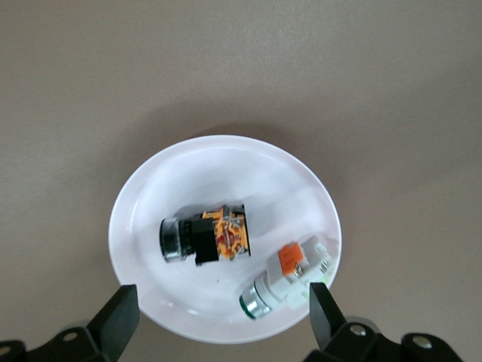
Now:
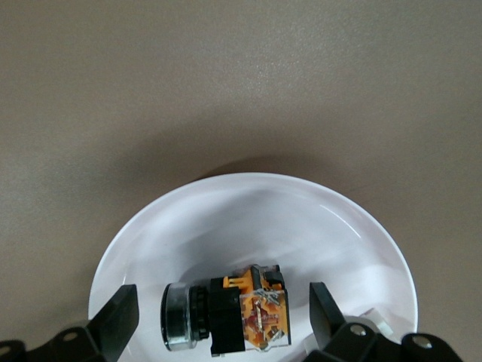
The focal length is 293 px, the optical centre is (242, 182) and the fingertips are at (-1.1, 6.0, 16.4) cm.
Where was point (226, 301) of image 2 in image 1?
[203, 226]
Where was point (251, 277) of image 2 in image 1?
[223, 211]
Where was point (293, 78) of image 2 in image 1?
[246, 66]
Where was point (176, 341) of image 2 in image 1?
[171, 255]
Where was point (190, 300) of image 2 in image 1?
[179, 228]
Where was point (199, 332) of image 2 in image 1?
[187, 249]
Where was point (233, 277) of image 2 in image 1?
[210, 212]
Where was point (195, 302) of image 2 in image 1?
[183, 229]
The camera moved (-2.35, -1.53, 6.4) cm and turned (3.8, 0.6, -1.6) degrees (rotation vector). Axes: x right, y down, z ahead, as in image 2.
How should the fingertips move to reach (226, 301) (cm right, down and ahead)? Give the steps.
Same point in image 1: (203, 226)
Lens distortion: small
Corrected for the turn = (203, 226) rotated by (-3.8, -0.6, 1.6) degrees = (198, 245)
Disparity in y = 245 - 301 = -56 px
Pixels from centre = 245 - 182 = 63 px
Depth = (focal length · move down - pixels from centre · move ahead) / disparity = (293 · (-1.53) - 63 · 6.4) / (-56) = (-448.29 - 403.2) / (-56) = -851.49 / (-56) = 15.2 cm
Right of the camera = (x - centre x) · depth / focal length = (226 - 242) · 15.2 / 293 = -0.8 cm
Down from the camera = (y - centre y) · depth / focal length = (301 - 182) · 15.2 / 293 = 6.2 cm
From the fingertips = (right, down, depth) - fingertips = (-0.8, 6.2, 15.2) - (-1.1, 6.0, 16.4) = (0.3, 0.2, -1.2) cm
Would closing now pinch that exact spot? yes
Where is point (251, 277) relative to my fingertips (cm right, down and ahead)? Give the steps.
Same point in image 1: (223, 211)
Lens distortion: small
Corrected for the turn = (223, 211) rotated by (-3.8, -0.6, 1.6) degrees = (219, 230)
Disparity in y = 230 - 277 = -47 px
Pixels from centre = 230 - 182 = 48 px
Depth = (focal length · move down - pixels from centre · move ahead) / disparity = (293 · (-1.53) - 48 · 6.4) / (-47) = (-448.29 - 307.2) / (-47) = -755.49 / (-47) = 16.1 cm
Right of the camera = (x - centre x) · depth / focal length = (251 - 242) · 16.1 / 293 = 0.5 cm
Down from the camera = (y - centre y) · depth / focal length = (277 - 182) · 16.1 / 293 = 5.2 cm
From the fingertips = (right, down, depth) - fingertips = (0.5, 5.2, 16.1) - (-1.1, 6.0, 16.4) = (1.6, -0.8, -0.3) cm
Would closing now pinch that exact spot? yes
